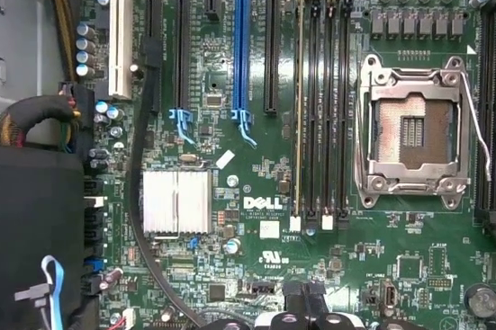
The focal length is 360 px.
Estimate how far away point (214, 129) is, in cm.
24.4
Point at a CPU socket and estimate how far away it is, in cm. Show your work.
Position in the image: (412, 111)
Edges: (412, 194), (415, 69)
Size in the image = sqrt((415 - 412)^2 + (194 - 69)^2) = 125 px
Actual size: about 8.3 cm
Depth = focal length * actual size / size in the image = 360 * 8.3 / 125 = 23.9 cm
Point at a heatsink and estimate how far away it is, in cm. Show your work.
Position in the image: (176, 196)
Edges: (143, 202), (211, 202)
Size in the image = 211 - 143 = 68 px
Actual size: about 4.6 cm
Depth = focal length * actual size / size in the image = 360 * 4.6 / 68 = 24.4 cm
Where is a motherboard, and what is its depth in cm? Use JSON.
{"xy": [337, 142], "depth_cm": 23.9}
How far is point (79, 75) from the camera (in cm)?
23.8
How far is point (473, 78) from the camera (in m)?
0.237
